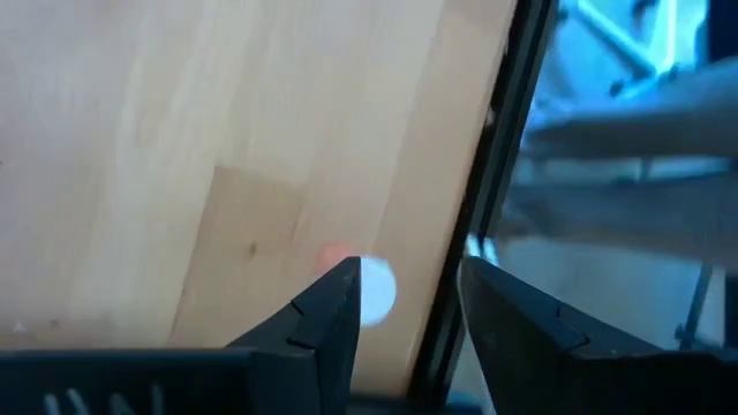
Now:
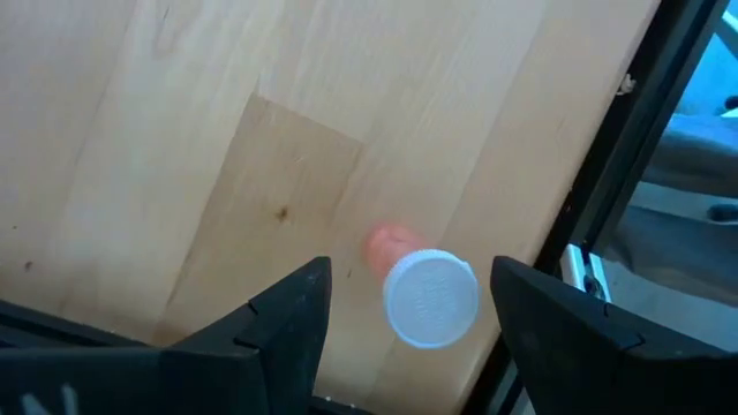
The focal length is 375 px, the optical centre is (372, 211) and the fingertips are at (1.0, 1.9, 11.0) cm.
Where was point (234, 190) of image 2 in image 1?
[212, 238]
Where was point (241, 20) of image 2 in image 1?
[202, 110]
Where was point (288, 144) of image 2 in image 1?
[249, 197]
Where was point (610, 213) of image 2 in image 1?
[493, 208]
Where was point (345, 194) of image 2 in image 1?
[297, 227]
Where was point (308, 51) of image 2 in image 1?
[254, 127]
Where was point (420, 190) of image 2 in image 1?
[352, 216]
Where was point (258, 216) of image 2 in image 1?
[234, 254]
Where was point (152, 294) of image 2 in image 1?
[156, 329]
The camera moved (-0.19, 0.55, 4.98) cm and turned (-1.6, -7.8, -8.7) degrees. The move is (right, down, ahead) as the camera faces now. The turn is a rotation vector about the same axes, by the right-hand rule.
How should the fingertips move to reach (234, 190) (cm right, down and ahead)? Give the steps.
Same point in image 1: (212, 238)
Lens distortion: small
With the camera's turn undone = (212, 238) rotated by (1.6, 7.8, 8.7) degrees = (268, 207)
Shift in x = 268 - 234 = 34 px
Pixels from centre = 268 - 372 = -104 px
Depth = (focal length * move right - pixels from centre * move ahead) / shift = (375 * (-0.19) - (-104) * 4.98) / 34 = (-71.25 - (-517.92)) / 34 = 446.67 / 34 = 13.1 cm
Right of the camera = (x - centre x) * depth / focal length = (234 - 372) * 13.1 / 375 = -4.8 cm
Down from the camera = (y - centre y) * depth / focal length = (190 - 211) * 13.1 / 375 = -0.7 cm
From the fingertips = (right, down, depth) - fingertips = (-4.8, -0.7, 13.1) - (1.0, 1.9, 11.0) = (-5.8, -2.6, 2.1) cm
Is that point where the fingertips would close? no
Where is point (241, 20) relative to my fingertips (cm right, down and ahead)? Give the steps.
Same point in image 1: (202, 110)
Lens distortion: small
With the camera's turn undone = (202, 110) rotated by (1.6, 7.8, 8.7) degrees = (276, 84)
Shift in y = 84 - 20 = 64 px
Pixels from centre = 84 - 211 = -127 px
Depth = (focal length * move down - pixels from centre * move ahead) / shift = (375 * 0.55 - (-127) * 4.98) / 64 = (206.25 - (-632.46)) / 64 = 838.71 / 64 = 13.1 cm
Right of the camera = (x - centre x) * depth / focal length = (241 - 372) * 13.1 / 375 = -4.6 cm
Down from the camera = (y - centre y) * depth / focal length = (20 - 211) * 13.1 / 375 = -6.7 cm
From the fingertips = (right, down, depth) - fingertips = (-4.6, -6.7, 13.1) - (1.0, 1.9, 11.0) = (-5.6, -8.6, 2.1) cm
Is that point where the fingertips would close? no
